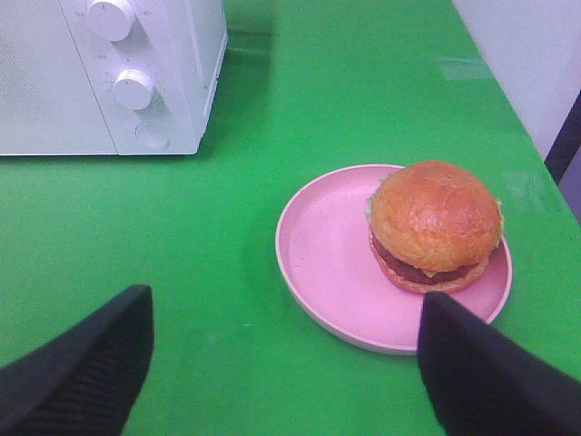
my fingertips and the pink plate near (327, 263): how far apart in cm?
30.6
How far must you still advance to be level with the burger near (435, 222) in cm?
20.3
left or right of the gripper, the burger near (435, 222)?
right
